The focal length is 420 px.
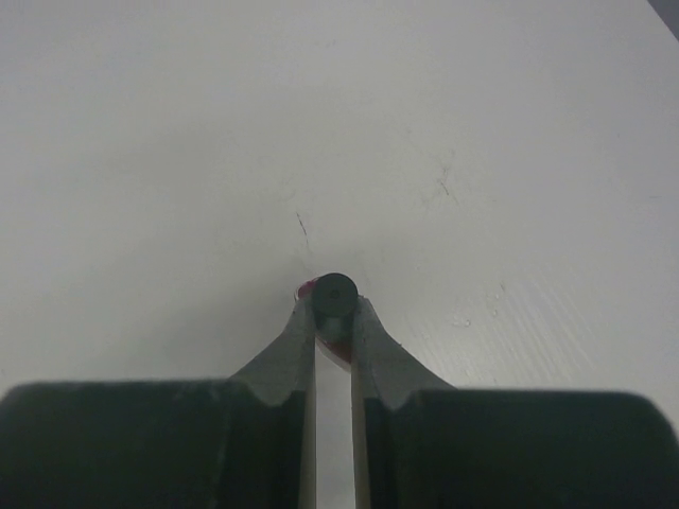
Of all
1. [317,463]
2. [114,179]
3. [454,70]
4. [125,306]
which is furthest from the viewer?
[454,70]

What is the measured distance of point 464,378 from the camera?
217 mm

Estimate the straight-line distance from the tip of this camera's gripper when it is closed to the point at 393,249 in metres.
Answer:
0.094

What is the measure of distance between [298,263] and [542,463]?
20.6 centimetres

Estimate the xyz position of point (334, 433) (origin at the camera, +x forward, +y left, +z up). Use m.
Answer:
(0.210, 0.003, -0.088)

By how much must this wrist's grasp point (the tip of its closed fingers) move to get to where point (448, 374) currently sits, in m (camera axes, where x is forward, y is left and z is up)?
(0.068, -0.058, -0.043)

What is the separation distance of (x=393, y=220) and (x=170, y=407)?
214 millimetres

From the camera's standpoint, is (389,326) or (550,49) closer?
(389,326)

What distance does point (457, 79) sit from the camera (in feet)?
0.871

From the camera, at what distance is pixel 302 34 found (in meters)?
0.275

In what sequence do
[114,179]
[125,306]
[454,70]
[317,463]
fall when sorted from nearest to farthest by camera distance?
[317,463] → [125,306] → [114,179] → [454,70]

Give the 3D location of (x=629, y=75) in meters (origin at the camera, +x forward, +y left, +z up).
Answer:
(0.267, -0.188, 0.120)

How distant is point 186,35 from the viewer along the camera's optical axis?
27.4 cm

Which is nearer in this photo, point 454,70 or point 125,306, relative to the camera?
point 125,306

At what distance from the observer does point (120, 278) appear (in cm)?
23.0

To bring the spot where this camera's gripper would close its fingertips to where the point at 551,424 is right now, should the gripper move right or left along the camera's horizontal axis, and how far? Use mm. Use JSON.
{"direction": "right", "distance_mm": 18}

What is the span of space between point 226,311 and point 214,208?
0.061m

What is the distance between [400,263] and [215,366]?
0.114 metres

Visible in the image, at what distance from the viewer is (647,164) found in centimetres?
25.0

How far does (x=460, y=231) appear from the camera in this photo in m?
0.238

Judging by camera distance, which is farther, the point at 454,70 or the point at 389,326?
the point at 454,70

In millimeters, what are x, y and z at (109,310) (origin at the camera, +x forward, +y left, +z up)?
(226, 127, -28)

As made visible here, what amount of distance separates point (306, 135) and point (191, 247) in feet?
0.316

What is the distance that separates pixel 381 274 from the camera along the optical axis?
0.231 metres

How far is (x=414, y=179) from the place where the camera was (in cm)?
24.6

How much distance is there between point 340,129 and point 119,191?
5.41 inches

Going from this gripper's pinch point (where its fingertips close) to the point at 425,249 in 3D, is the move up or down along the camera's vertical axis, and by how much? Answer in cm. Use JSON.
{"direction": "up", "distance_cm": 2.3}
